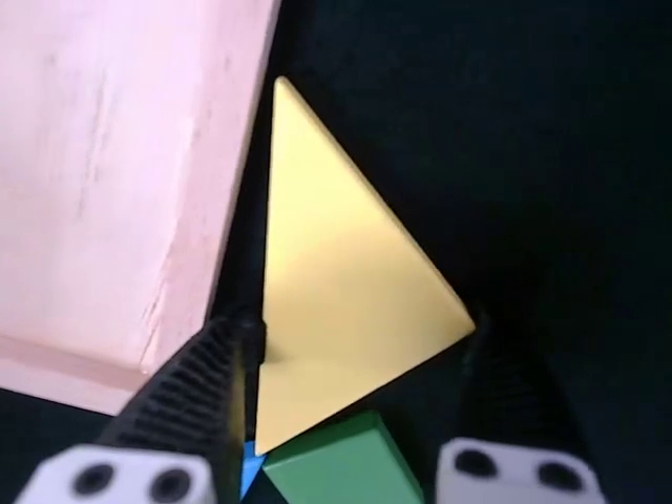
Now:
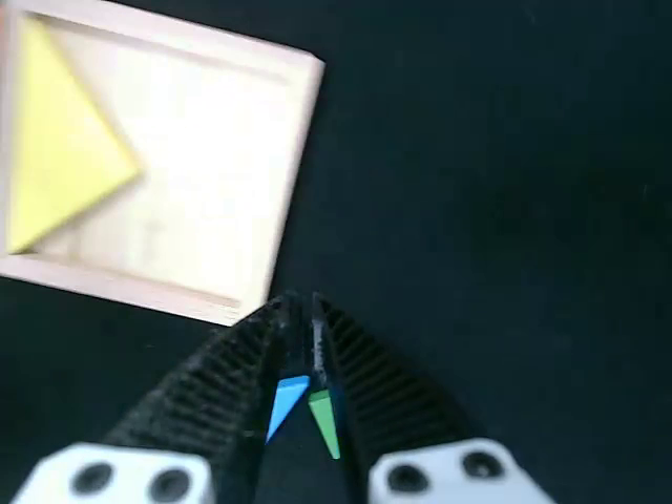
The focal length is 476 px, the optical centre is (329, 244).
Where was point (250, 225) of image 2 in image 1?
[121, 210]
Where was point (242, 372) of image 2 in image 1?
on the gripper
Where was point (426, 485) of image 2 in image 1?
on the gripper
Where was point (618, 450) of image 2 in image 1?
out of view
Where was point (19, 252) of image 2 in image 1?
out of view
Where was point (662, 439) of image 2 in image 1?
out of view
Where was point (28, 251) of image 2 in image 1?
out of view
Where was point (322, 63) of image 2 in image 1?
out of view
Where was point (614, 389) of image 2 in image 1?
out of view
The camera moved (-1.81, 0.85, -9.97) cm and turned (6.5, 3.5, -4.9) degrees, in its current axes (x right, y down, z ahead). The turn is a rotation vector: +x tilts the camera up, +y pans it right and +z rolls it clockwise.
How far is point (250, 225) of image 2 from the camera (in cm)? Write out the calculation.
Match in image 1: (121, 210)
Lens distortion: small
Without the rotation = (121, 210) rotated by (-6.5, -3.5, 4.9) degrees = (88, 244)
Disparity in x = 88 − 250 = -162 px
Pixels from centre = 88 − 329 = -241 px
Depth = (focal length × move right − pixels from centre × move ahead) / disparity = (476 × (-1.81) − (-241) × (-9.97)) / (-162) = (-861.56 − 2402.77) / (-162) = -3264.33 / (-162) = 20.2 cm
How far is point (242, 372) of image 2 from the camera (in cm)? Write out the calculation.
Match in image 1: it moves with the camera, so can't triangulate
Estimated depth ≈ 9.8 cm
